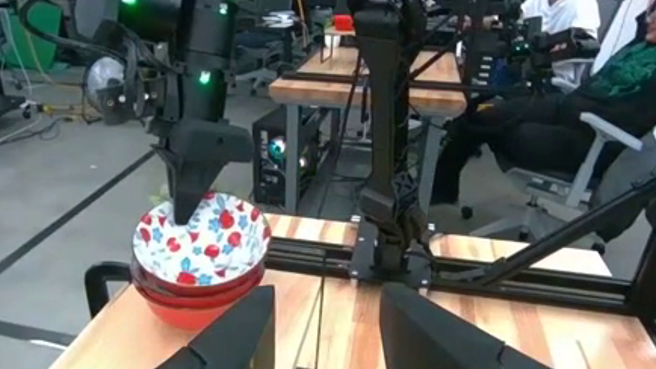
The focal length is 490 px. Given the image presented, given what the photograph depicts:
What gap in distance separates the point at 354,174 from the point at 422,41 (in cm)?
242.9

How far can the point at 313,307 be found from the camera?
484mm

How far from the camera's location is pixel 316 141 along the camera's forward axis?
2843mm

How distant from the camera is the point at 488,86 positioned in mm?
2093

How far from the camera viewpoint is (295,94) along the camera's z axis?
1.955m

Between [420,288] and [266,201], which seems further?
[266,201]

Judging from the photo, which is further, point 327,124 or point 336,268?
point 327,124

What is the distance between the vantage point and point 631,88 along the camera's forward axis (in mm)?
1781

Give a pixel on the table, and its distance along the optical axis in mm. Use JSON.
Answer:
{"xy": [443, 100], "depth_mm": 1864}

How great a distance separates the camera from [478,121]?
214.3 cm

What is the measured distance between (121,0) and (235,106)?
13.945ft

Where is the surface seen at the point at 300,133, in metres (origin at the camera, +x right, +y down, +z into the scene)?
(-0.133, -0.227, 2.255)

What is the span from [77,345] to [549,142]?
192.6cm

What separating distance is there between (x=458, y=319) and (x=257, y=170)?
2.730 meters

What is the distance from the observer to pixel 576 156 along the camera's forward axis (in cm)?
196.0

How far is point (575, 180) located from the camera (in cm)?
195.1

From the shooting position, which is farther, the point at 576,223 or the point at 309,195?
the point at 309,195

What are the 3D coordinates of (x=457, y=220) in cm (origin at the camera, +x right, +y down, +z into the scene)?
(66.5, 19.0, 260.5)
